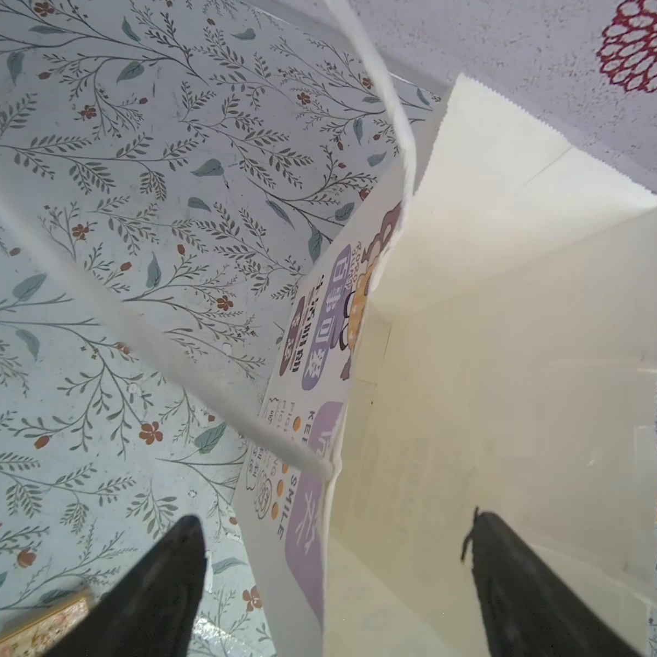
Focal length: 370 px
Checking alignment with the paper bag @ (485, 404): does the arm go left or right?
right
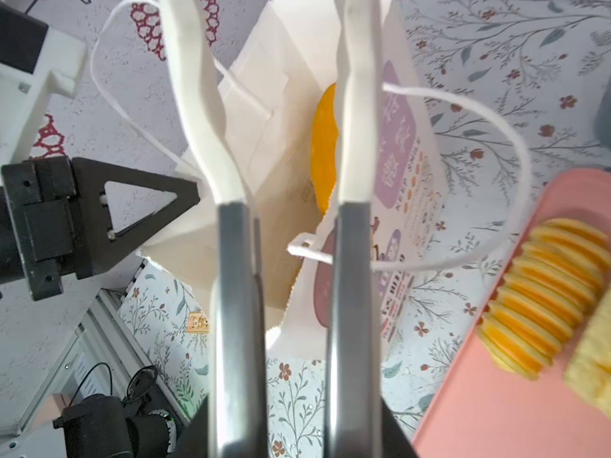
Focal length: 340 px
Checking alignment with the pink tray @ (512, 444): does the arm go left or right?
right
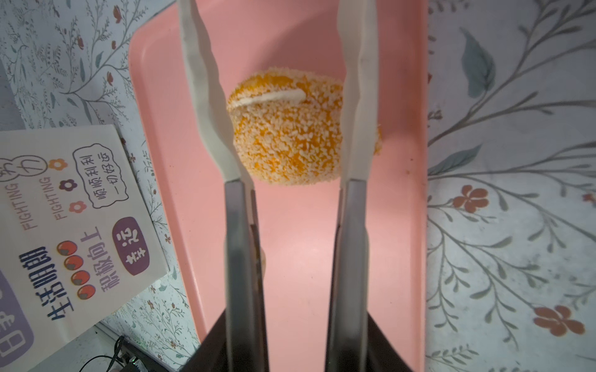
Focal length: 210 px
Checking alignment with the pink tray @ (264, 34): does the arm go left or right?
left
